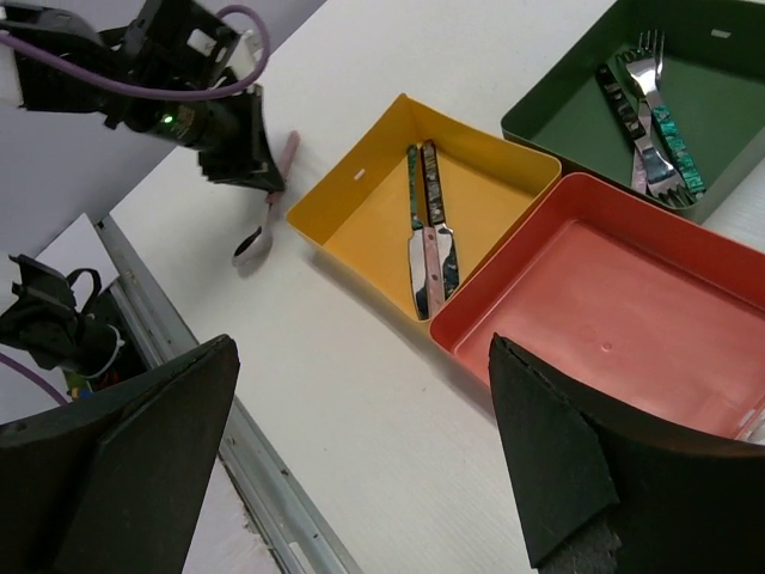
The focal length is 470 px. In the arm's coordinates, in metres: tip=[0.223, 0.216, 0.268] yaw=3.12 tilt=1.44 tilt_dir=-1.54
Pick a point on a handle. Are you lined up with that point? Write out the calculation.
Handle: at (436, 215)
Spot straight below the gripper: (494, 478)
Error right in the image ≈ -0.026 m
Error up in the image ≈ 0.246 m
Image right, in the arm's axes = (cos(yaw), sin(yaw)) = (cos(3.12), sin(3.12)) = (-1.000, 0.022)
Image up, in the arm's axes = (-sin(yaw), cos(yaw)) = (-0.022, -1.000)
Move = error right × image right + error up × image up = -0.026 × (-1.000, 0.022) + 0.246 × (-0.022, -1.000) = (0.021, -0.247) m
Goal = tip + move = (0.223, 0.216) + (0.021, -0.247) = (0.244, -0.031) m
Distance to move = √(0.021² + (-0.247)²) = 0.248 m
Lined up (within 0.02 m)? 0.248 ≥ 0.02, so no
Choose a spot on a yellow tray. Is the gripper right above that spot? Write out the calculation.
Yellow tray: at (354, 214)
Spot straight below the gripper: (494, 478)
Error right in the image ≈ -0.121 m
Error up in the image ≈ 0.282 m
Image right, in the arm's axes = (cos(yaw), sin(yaw)) = (cos(3.12), sin(3.12)) = (-1.000, 0.022)
Image up, in the arm's axes = (-sin(yaw), cos(yaw)) = (-0.022, -1.000)
Move = error right × image right + error up × image up = -0.121 × (-1.000, 0.022) + 0.282 × (-0.022, -1.000) = (0.115, -0.285) m
Goal = tip + move = (0.223, 0.216) + (0.115, -0.285) = (0.338, -0.069) m
Distance to move = √(0.115² + (-0.285)²) = 0.307 m
Lined up (within 0.02 m)? 0.307 ≥ 0.02, so no
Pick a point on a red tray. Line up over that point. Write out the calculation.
Red tray: at (638, 301)
Spot straight below the gripper: (494, 478)
Error right in the image ≈ 0.129 m
Error up in the image ≈ 0.125 m
Image right, in the arm's axes = (cos(yaw), sin(yaw)) = (cos(3.12), sin(3.12)) = (-1.000, 0.022)
Image up, in the arm's axes = (-sin(yaw), cos(yaw)) = (-0.022, -1.000)
Move = error right × image right + error up × image up = 0.129 × (-1.000, 0.022) + 0.125 × (-0.022, -1.000) = (-0.132, -0.122) m
Goal = tip + move = (0.223, 0.216) + (-0.132, -0.122) = (0.091, 0.094) m
Distance to move = √((-0.132)² + (-0.122)²) = 0.180 m
Lined up already (within 0.02 m)? 0.180 ≥ 0.02, so no
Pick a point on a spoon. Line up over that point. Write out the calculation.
Spoon: at (258, 242)
Spot straight below the gripper: (494, 478)
Error right in the image ≈ -0.237 m
Error up in the image ≈ 0.266 m
Image right, in the arm's axes = (cos(yaw), sin(yaw)) = (cos(3.12), sin(3.12)) = (-1.000, 0.022)
Image up, in the arm's axes = (-sin(yaw), cos(yaw)) = (-0.022, -1.000)
Move = error right × image right + error up × image up = -0.237 × (-1.000, 0.022) + 0.266 × (-0.022, -1.000) = (0.231, -0.271) m
Goal = tip + move = (0.223, 0.216) + (0.231, -0.271) = (0.454, -0.055) m
Distance to move = √(0.231² + (-0.271)²) = 0.356 m
Lined up already (within 0.02 m)? 0.356 ≥ 0.02, so no
